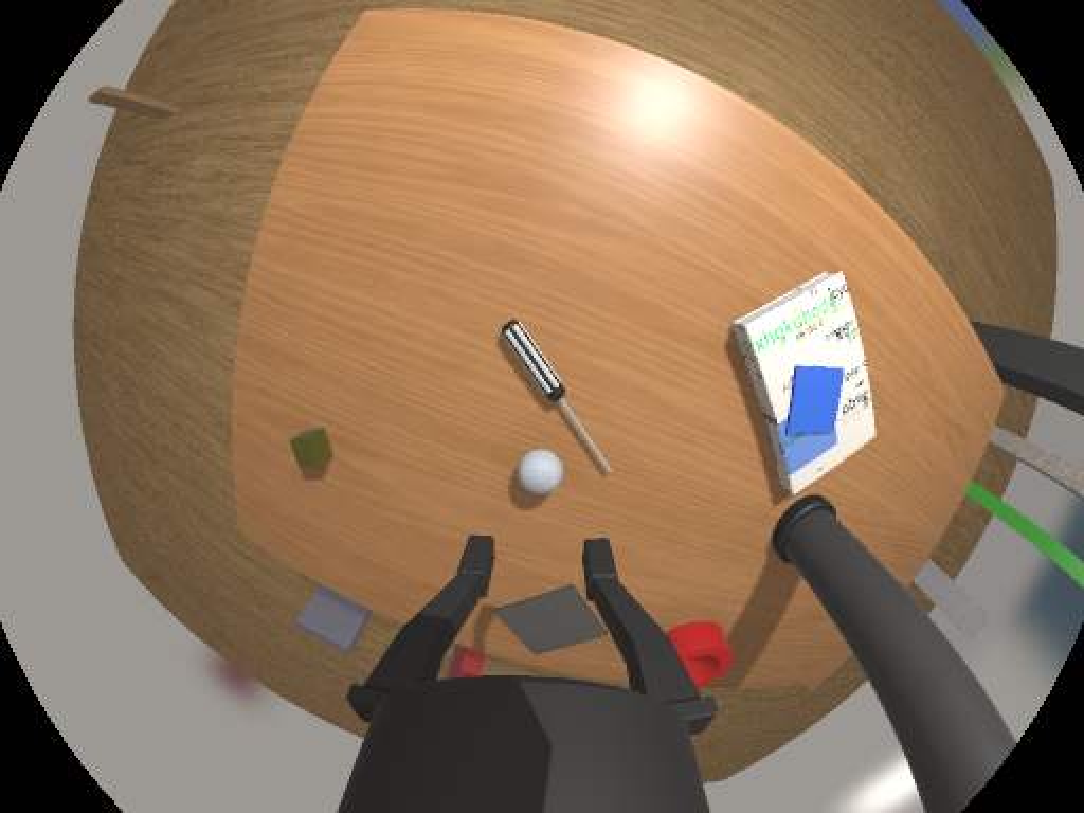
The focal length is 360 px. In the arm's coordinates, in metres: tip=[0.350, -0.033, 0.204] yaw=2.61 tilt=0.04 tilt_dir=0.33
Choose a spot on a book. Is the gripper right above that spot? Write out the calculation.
Book: pixel (807, 344)
Spot straight below the gripper: (549, 417)
Offset right in the picture ≈ 0.232 m
Offset up in the picture ≈ 0.081 m
Picture right, in the arm's axes = (cos(yaw), sin(yaw)) = (cos(2.61), sin(2.61)) = (-0.862, 0.507)
Picture up, in the arm's axes = (-sin(yaw), cos(yaw)) = (-0.507, -0.862)
Move = offset right × picture right + offset up × picture up = 0.232 × (-0.862, 0.507) + 0.081 × (-0.507, -0.862) = (-0.241, 0.048) m
New position = tip + move = (0.350, -0.033) + (-0.241, 0.048) = (0.109, 0.015) m
Length of the move = √((-0.241)² + 0.048²) = 0.246 m
Lined up (within 0.02 m)? 0.246 ≥ 0.02, so no
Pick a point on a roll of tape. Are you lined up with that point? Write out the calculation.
Roll of tape: pixel (701, 644)
Spot straight below the gripper: (549, 417)
Offset right in the picture ≈ 0.196 m
Offset up in the picture ≈ -0.282 m
Picture right, in the arm's axes = (cos(yaw), sin(yaw)) = (cos(2.61), sin(2.61)) = (-0.862, 0.507)
Picture up, in the arm's axes = (-sin(yaw), cos(yaw)) = (-0.507, -0.862)
Move = offset right × picture right + offset up × picture up = 0.196 × (-0.862, 0.507) + (-0.282) × (-0.507, -0.862) = (-0.026, 0.342) m
New position = tip + move = (0.350, -0.033) + (-0.026, 0.342) = (0.324, 0.309) m
Length of the move = √((-0.026)² + 0.342²) = 0.343 m
Lined up (within 0.02 m)? 0.343 ≥ 0.02, so no
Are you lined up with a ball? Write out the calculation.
Ball: pixel (540, 471)
Spot straight below the gripper: (549, 417)
Offset right in the picture ≈ -0.006 m
Offset up in the picture ≈ -0.035 m
Picture right, in the arm's axes = (cos(yaw), sin(yaw)) = (cos(2.61), sin(2.61)) = (-0.862, 0.507)
Picture up, in the arm's axes = (-sin(yaw), cos(yaw)) = (-0.507, -0.862)
Move = offset right × picture right + offset up × picture up = -0.006 × (-0.862, 0.507) + (-0.035) × (-0.507, -0.862) = (0.023, 0.027) m
New position = tip + move = (0.350, -0.033) + (0.023, 0.027) = (0.373, -0.006) m
Length of the move = √(0.023² + 0.027²) = 0.035 m
Lined up (within 0.02 m)? 0.035 ≥ 0.02, so no
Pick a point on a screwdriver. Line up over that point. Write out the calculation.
Screwdriver: pixel (540, 371)
Spot straight below the gripper: (549, 417)
Offset right in the picture ≈ -0.008 m
Offset up in the picture ≈ 0.043 m
Picture right, in the arm's axes = (cos(yaw), sin(yaw)) = (cos(2.61), sin(2.61)) = (-0.862, 0.507)
Picture up, in the arm's axes = (-sin(yaw), cos(yaw)) = (-0.507, -0.862)
Move = offset right × picture right + offset up × picture up = -0.008 × (-0.862, 0.507) + 0.043 × (-0.507, -0.862) = (-0.015, -0.041) m
New position = tip + move = (0.350, -0.033) + (-0.015, -0.041) = (0.335, -0.074) m
Length of the move = √((-0.015)² + (-0.041)²) = 0.044 m
Lined up already (within 0.02 m)? 0.044 ≥ 0.02, so no
